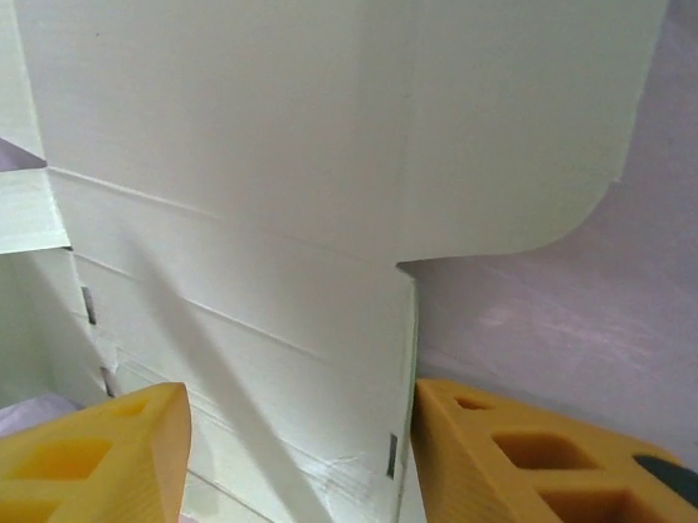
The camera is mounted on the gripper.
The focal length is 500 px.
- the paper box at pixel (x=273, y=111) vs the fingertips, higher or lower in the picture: higher
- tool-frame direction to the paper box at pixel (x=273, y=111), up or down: up
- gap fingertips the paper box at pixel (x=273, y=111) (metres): 0.074
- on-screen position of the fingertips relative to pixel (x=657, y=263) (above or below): below
